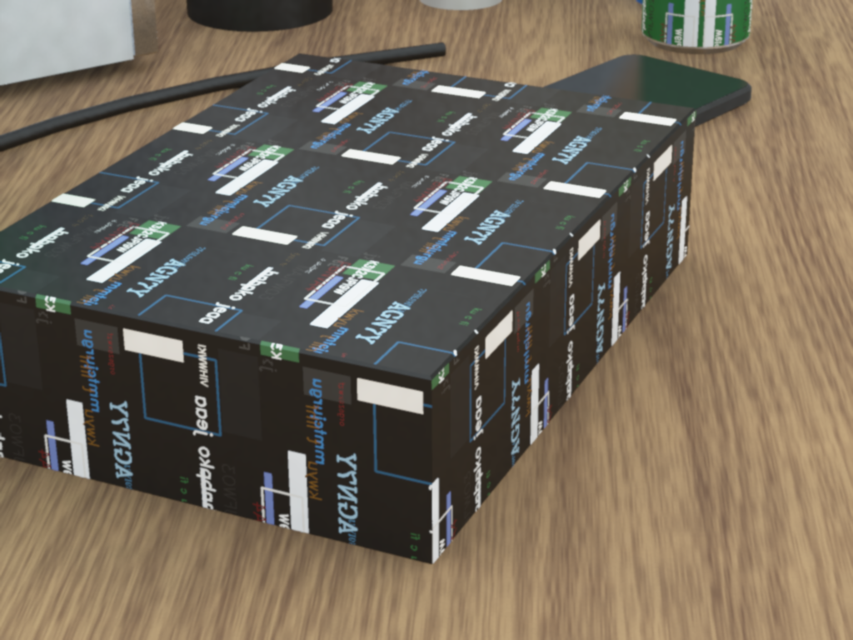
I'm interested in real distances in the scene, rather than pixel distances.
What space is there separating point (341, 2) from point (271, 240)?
1.485 feet

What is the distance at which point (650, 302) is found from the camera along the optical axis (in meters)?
0.650

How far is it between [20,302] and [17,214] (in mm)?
207

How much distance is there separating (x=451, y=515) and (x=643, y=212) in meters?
0.160

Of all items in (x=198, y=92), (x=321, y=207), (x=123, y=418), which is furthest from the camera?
(x=198, y=92)

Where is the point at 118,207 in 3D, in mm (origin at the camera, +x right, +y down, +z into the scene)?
(-96, -35, 581)

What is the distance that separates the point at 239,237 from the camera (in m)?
0.559

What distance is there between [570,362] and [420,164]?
8.6 cm

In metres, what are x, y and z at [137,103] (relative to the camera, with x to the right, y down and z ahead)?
(-0.129, -0.096, 0.830)

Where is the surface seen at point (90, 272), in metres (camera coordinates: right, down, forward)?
(-0.097, -0.014, 0.537)

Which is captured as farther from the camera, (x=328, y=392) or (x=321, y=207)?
(x=321, y=207)

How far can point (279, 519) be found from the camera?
1.700 feet

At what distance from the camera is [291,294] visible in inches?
20.57

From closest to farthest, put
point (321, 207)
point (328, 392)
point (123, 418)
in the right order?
point (328, 392)
point (123, 418)
point (321, 207)

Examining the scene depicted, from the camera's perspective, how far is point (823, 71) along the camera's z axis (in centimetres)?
87.7

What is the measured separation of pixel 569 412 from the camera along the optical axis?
57.9 cm

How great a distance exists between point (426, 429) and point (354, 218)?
10.8cm

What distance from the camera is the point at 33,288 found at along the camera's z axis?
20.75 inches

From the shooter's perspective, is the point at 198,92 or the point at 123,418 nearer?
the point at 123,418

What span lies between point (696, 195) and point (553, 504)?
243 millimetres

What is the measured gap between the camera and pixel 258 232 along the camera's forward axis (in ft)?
1.844

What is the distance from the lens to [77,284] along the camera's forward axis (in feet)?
1.737
